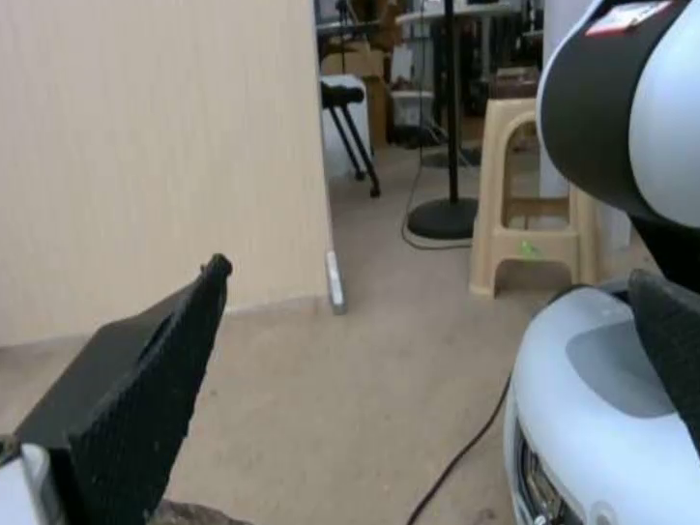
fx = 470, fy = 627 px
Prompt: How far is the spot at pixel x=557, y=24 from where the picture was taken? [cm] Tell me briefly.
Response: Approximately 164 centimeters.

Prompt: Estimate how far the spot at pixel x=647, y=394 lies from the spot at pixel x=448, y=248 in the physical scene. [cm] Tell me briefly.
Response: 124 centimeters

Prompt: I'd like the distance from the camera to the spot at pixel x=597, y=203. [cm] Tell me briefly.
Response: The depth is 119 centimeters.

